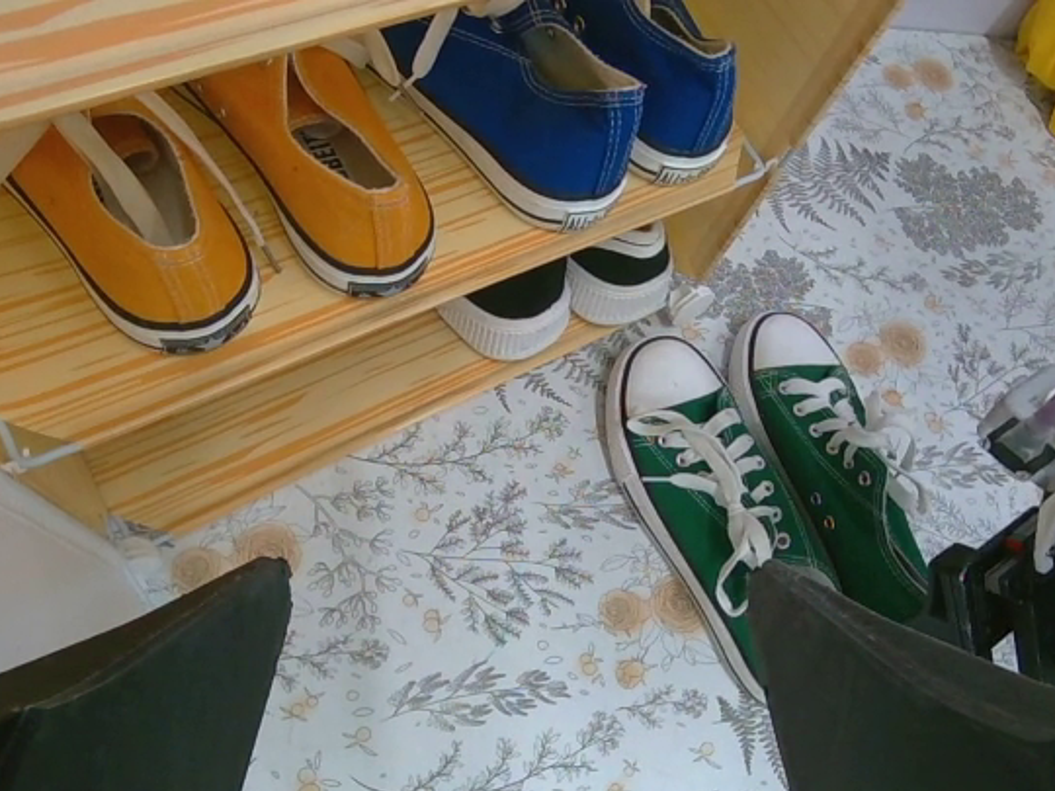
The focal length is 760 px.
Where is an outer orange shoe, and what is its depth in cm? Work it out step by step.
Location: (297, 112)
Opposite edges: (274, 200), (385, 127)
Size in pixels = sqrt((385 - 274)**2 + (200 - 127)**2) = 133 px
Real size ~ 5.9 cm
Distance from the camera = focal length * real size / size in pixels = 760 * 5.9 / 133 = 33.7 cm
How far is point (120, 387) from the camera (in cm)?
31.6
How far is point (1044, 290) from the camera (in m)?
0.64
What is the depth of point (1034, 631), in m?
0.32
